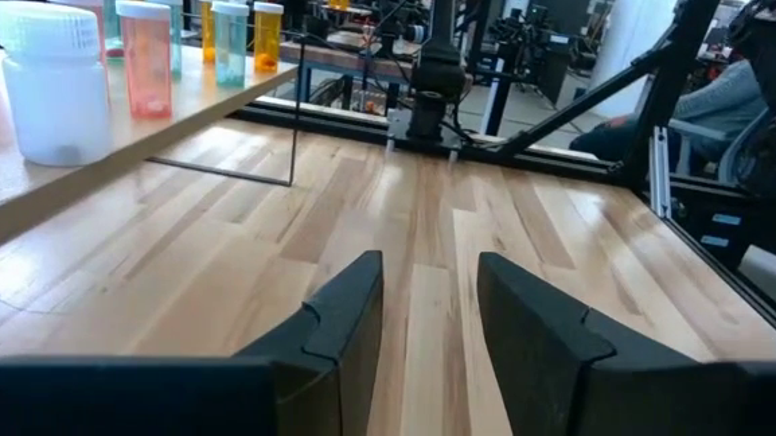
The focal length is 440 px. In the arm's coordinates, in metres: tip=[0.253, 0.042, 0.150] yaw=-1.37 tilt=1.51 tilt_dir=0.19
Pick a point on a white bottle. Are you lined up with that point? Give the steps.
White bottle: at (47, 31)
Where the gripper would land if it went straight down: below the picture
Gap right in the picture: about -0.150 m
Gap up in the picture: about 0.081 m
Picture right, in the arm's axes = (cos(yaw), sin(yaw)) = (cos(-1.37), sin(-1.37)) = (0.199, -0.980)
Picture up, in the arm's axes = (-sin(yaw), cos(yaw)) = (0.980, 0.199)
Move = gap right * picture right + gap up * picture up = -0.150 * (0.199, -0.980) + 0.081 * (0.980, 0.199) = (0.050, 0.163) m
Goal = tip + move = (0.253, 0.042) + (0.050, 0.163) = (0.303, 0.205) m
Distance to move = sqrt(0.050^2 + 0.163^2) = 0.170 m
Lined up (within 0.02 m)? 0.170 >= 0.02, so no
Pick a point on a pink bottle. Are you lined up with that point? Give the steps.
Pink bottle: at (145, 16)
Where the gripper would land if it went straight down: below the picture
Gap right in the picture: about -0.153 m
Gap up in the picture: about 0.157 m
Picture right, in the arm's axes = (cos(yaw), sin(yaw)) = (cos(-1.37), sin(-1.37)) = (0.199, -0.980)
Picture up, in the arm's axes = (-sin(yaw), cos(yaw)) = (0.980, 0.199)
Move = gap right * picture right + gap up * picture up = -0.153 * (0.199, -0.980) + 0.157 * (0.980, 0.199) = (0.123, 0.181) m
Goal = tip + move = (0.253, 0.042) + (0.123, 0.181) = (0.376, 0.223) m
Distance to move = sqrt(0.123^2 + 0.181^2) = 0.219 m
Lined up (within 0.02 m)? 0.219 >= 0.02, so no
